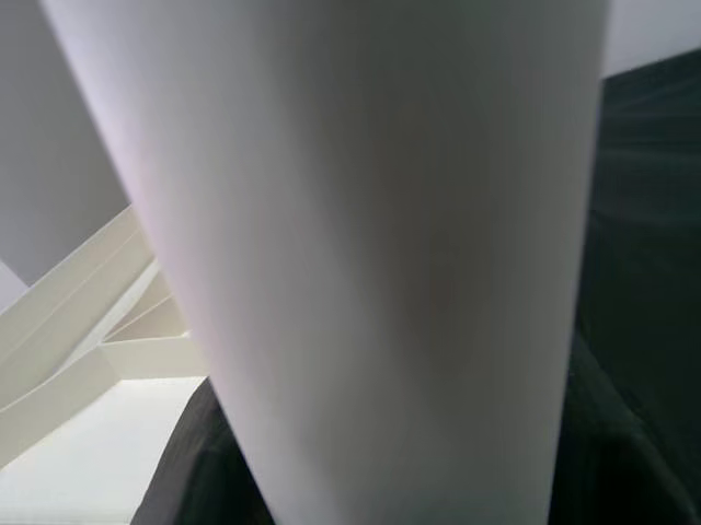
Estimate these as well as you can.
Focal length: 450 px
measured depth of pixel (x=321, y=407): 5.8 cm
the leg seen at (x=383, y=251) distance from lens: 4.6 cm
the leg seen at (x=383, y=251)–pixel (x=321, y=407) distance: 2.5 cm
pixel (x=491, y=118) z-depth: 4.2 cm
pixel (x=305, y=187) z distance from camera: 4.4 cm
